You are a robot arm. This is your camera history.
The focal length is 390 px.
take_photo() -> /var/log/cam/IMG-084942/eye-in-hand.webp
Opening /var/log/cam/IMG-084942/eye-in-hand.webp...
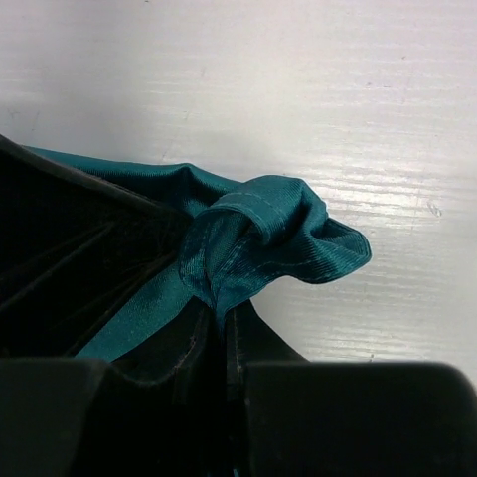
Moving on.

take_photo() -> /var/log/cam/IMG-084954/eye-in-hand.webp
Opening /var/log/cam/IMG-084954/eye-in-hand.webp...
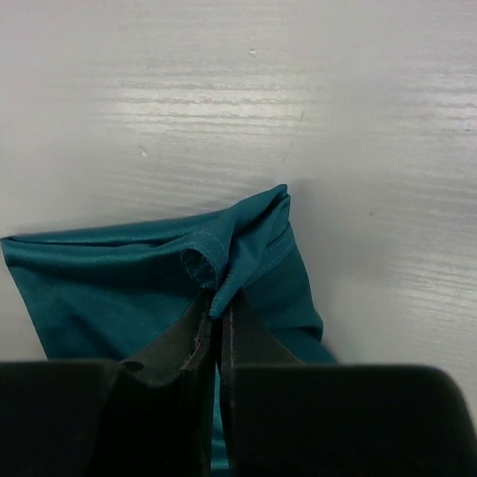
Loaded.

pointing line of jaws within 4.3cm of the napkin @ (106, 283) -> No
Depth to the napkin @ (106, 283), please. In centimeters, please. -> 20.1cm
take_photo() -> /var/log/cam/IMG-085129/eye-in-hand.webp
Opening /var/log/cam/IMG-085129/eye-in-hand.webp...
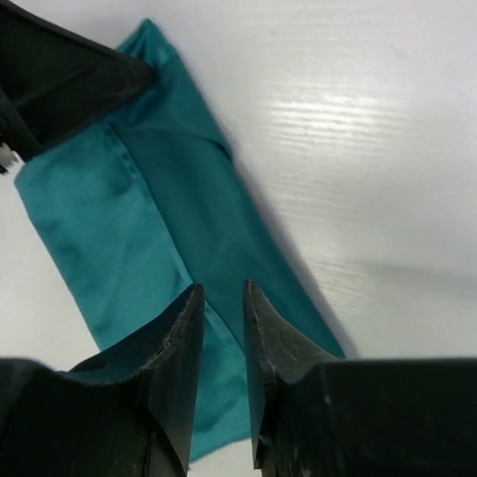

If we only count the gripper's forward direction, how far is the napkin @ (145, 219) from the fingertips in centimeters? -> 8.8cm
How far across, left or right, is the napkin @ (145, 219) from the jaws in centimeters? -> Left 5.1cm
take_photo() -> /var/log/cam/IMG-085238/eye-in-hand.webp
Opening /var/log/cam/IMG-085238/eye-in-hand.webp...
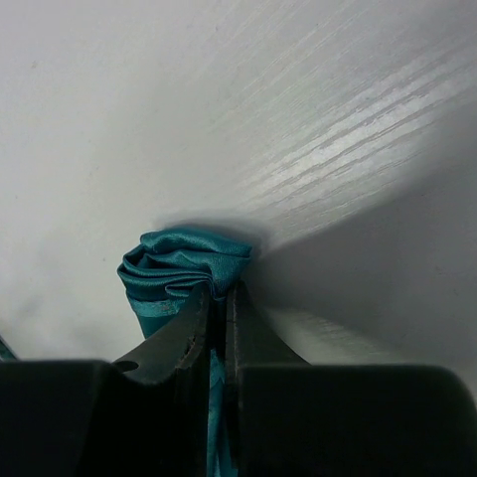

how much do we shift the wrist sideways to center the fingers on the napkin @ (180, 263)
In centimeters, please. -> Left 1.6cm
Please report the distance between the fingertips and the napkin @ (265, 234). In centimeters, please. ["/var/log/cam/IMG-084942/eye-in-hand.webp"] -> 4.7cm
